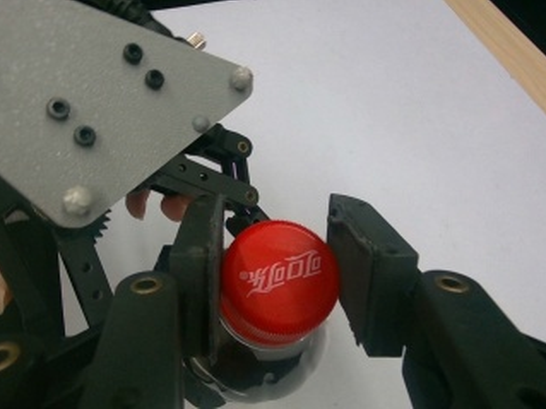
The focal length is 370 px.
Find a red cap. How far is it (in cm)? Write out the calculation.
Position in the image: (279, 284)
Endpoints: (279, 221), (279, 344)
Size in the image = 344 − 221 = 123 px
Actual size ≈ 2.8 cm
Distance = focal length × actual size ÷ size in the image = 370 × 2.8 ÷ 123 = 8.4 cm
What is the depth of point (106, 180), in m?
0.082
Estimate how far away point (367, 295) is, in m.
0.076
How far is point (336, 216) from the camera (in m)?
0.094
